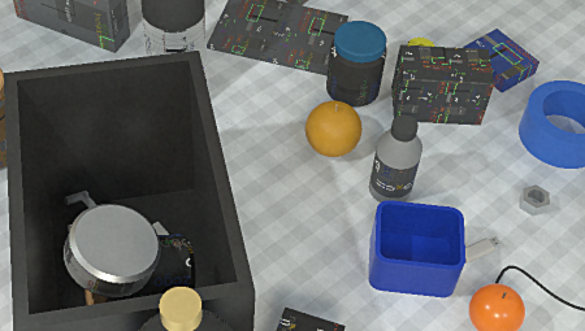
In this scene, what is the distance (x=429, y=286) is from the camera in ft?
3.236

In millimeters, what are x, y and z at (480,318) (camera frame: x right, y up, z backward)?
(202, -165, -943)

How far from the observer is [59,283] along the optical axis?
0.980m

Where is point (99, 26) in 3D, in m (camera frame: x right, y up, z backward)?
(-0.264, 0.190, -1.197)

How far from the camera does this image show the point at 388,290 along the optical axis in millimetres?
1000

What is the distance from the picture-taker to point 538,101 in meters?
1.144

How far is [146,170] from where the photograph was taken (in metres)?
1.030

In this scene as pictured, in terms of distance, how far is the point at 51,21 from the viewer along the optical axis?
4.048 ft

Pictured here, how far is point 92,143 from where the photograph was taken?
0.974 meters

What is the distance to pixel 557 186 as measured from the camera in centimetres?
111.8

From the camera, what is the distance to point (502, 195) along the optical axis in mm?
1103

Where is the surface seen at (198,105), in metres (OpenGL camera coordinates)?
(-0.094, 0.060, -0.876)
